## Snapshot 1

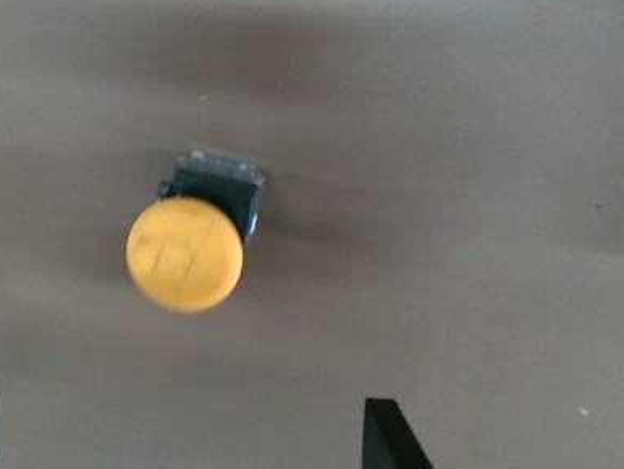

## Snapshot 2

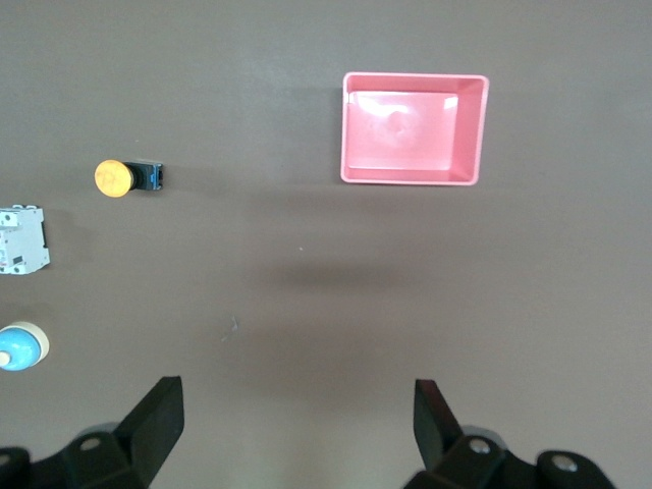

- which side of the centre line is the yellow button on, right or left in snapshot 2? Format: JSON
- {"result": "left"}
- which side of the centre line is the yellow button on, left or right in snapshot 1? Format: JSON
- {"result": "left"}
